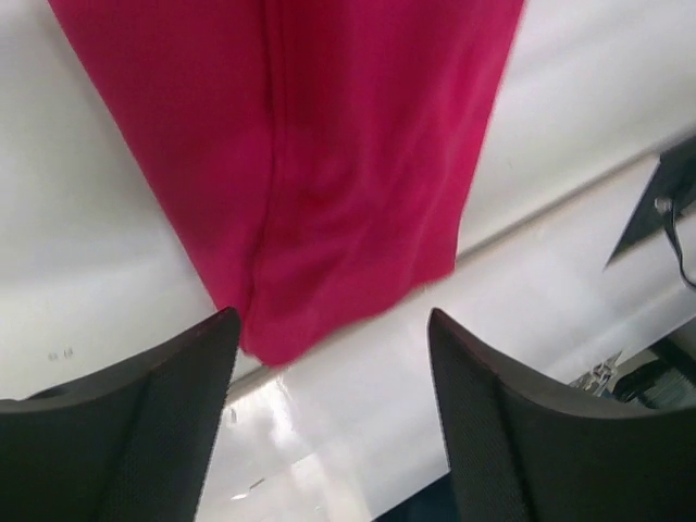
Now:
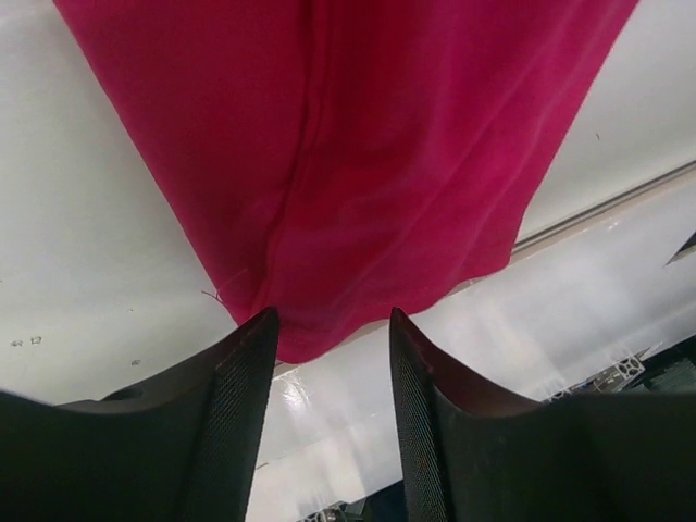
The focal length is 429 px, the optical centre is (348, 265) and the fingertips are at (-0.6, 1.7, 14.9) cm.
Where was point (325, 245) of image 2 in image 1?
[298, 261]
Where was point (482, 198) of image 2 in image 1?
[415, 216]
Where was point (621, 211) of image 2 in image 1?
[544, 222]
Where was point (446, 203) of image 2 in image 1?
[388, 222]
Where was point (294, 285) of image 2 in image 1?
[275, 297]
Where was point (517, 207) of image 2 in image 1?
[450, 222]
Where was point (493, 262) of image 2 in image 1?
[439, 269]
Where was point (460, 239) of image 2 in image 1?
[405, 250]
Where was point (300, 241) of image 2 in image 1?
[278, 259]
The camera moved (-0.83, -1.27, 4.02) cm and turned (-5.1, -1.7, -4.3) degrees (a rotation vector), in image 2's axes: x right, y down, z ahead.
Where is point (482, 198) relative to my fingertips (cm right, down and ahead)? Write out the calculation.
Same point in image 1: (415, 216)
Lens distortion: small
With the camera's turn undone = (415, 216) rotated by (5.1, 1.7, 4.3) degrees = (434, 182)
Parallax in x = 434 - 482 = -48 px
Pixels from centre = 434 - 348 = 86 px
Depth = (focal length * move right - pixels from centre * move ahead) / parallax = (429 * (-0.83) - 86 * 4.02) / (-48) = (-356.07 - 345.72) / (-48) = -701.79 / (-48) = 14.6 cm
Right of the camera = (x - centre x) * depth / focal length = (482 - 348) * 14.6 / 429 = 4.6 cm
Down from the camera = (y - centre y) * depth / focal length = (198 - 265) * 14.6 / 429 = -2.3 cm
From the fingertips = (right, down, depth) - fingertips = (4.6, -2.3, 14.6) - (-0.6, 1.7, 14.9) = (5.2, -4.0, -0.3) cm
Between the fingers? no
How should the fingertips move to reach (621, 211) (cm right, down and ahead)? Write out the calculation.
Same point in image 1: (544, 222)
Lens distortion: small
With the camera's turn undone = (544, 222) rotated by (5.1, 1.7, 4.3) degrees = (566, 198)
Parallax in x = 566 - 621 = -55 px
Pixels from centre = 566 - 348 = 218 px
Depth = (focal length * move right - pixels from centre * move ahead) / parallax = (429 * (-0.83) - 218 * 4.02) / (-55) = (-356.07 - 876.36) / (-55) = -1232.43 / (-55) = 22.4 cm
Right of the camera ≈ 14.5 cm
Down from the camera ≈ -2.8 cm
From the fingertips = (right, down, depth) - fingertips = (14.5, -2.8, 22.4) - (-0.6, 1.7, 14.9) = (15.1, -4.5, 7.5) cm
Between the fingers? no
